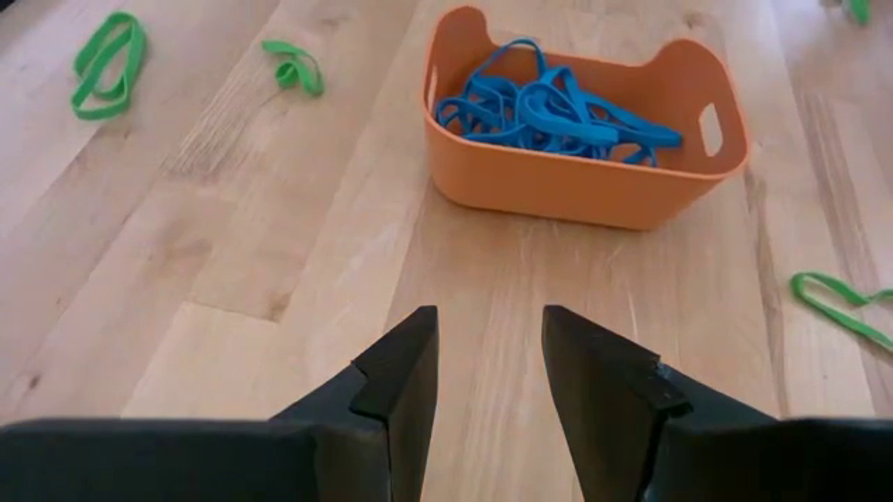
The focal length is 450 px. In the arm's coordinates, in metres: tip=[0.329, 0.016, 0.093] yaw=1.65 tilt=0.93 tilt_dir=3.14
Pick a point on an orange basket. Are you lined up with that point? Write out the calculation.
Orange basket: pixel (606, 193)
Going straight down, the gripper lands at: (449, 425)
Gap right in the image: about 0.070 m
Gap up in the image: about 0.098 m
Image right, in the arm's axes = (cos(yaw), sin(yaw)) = (cos(1.65), sin(1.65)) = (-0.079, 0.997)
Image up, in the arm's axes = (-sin(yaw), cos(yaw)) = (-0.997, -0.079)
Move = gap right * image right + gap up * image up = 0.070 * (-0.079, 0.997) + 0.098 * (-0.997, -0.079) = (-0.103, 0.062) m
Goal = tip + move = (0.329, 0.016) + (-0.103, 0.062) = (0.226, 0.078) m
Distance to move = sqrt((-0.103)^2 + 0.062^2) = 0.120 m
Lined up (within 0.02 m)? 0.120 >= 0.02, so no
